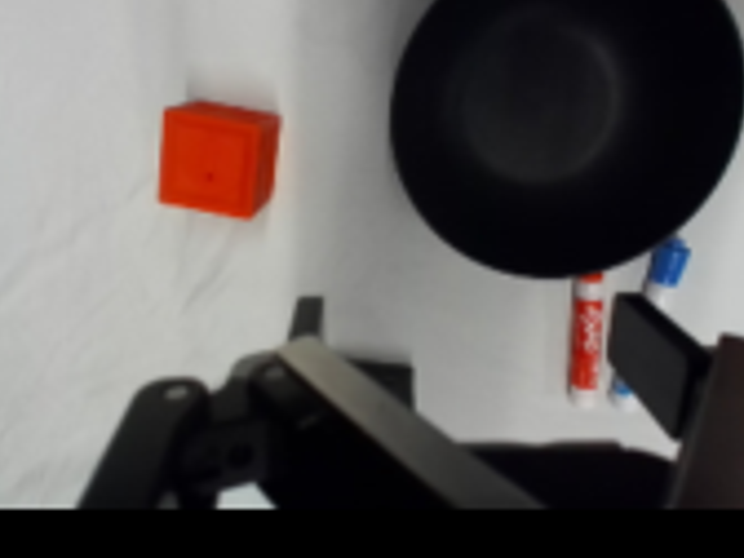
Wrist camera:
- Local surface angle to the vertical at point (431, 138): 36 degrees
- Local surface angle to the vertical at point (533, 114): 89 degrees
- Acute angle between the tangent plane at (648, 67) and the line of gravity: 43 degrees
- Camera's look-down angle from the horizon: 69 degrees
